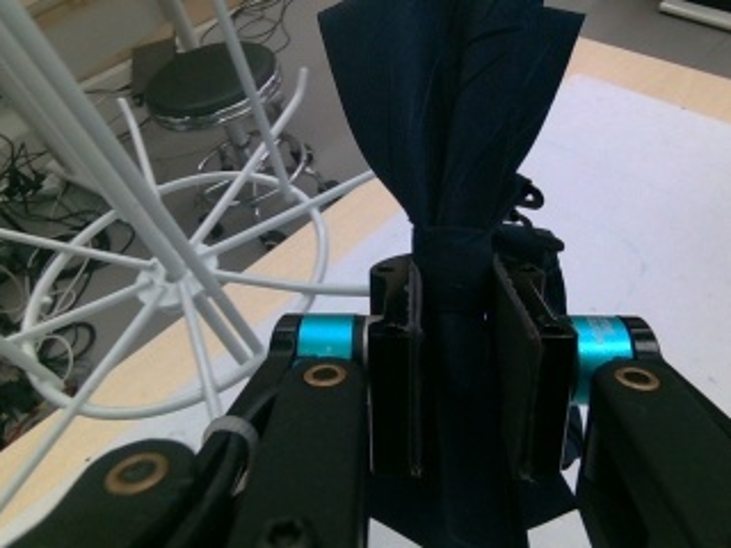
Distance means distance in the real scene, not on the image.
- Measure the straight-line distance from the point at [467, 412] to the point at [581, 147].
- Roughly 44.9 cm
- Depth-wise, which is further back, the point at [467, 412] or the point at [581, 147]?
- The point at [581, 147]
- Tell me by how much the point at [62, 364] is farther from the camera than the point at [371, 183].
- Roughly 75.1 cm
- Guess how far the point at [597, 295] is from the lens.
- Roughly 36.4 cm
- Which is closest to the camera between the point at [471, 453] and the point at [700, 81]?
- The point at [471, 453]
- what is distance between the point at [471, 453] and the point at [700, 81]
- Roughly 61.2 cm
- Tell me the distance between the point at [62, 364] and the point at [597, 295].
- Roughly 129.9 cm
